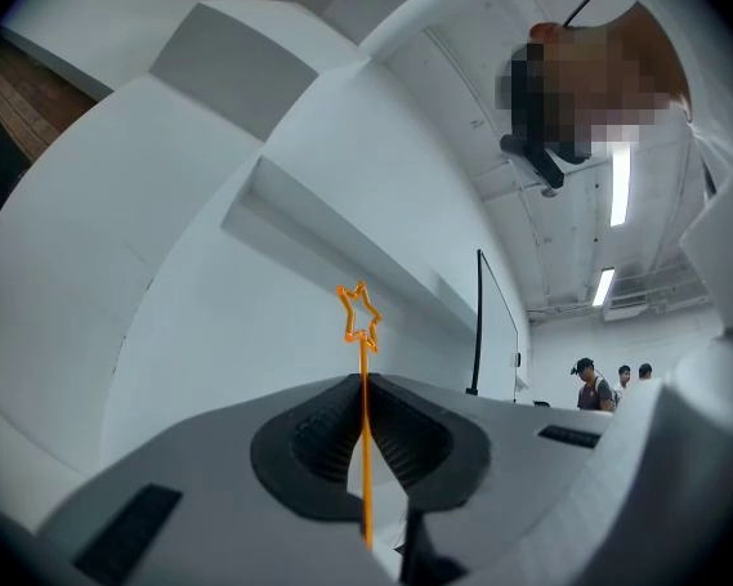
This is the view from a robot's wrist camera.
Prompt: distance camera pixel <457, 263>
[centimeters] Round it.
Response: Looks like 101 centimeters.

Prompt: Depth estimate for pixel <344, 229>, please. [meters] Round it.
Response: Looks like 0.55 meters.

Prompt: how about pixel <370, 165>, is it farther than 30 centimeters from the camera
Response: yes

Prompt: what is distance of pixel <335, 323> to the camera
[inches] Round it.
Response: Roughly 25 inches.

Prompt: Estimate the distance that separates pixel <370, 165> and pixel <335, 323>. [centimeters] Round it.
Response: Estimated: 57 centimeters.

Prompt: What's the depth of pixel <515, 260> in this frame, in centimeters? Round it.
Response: Around 255 centimeters.

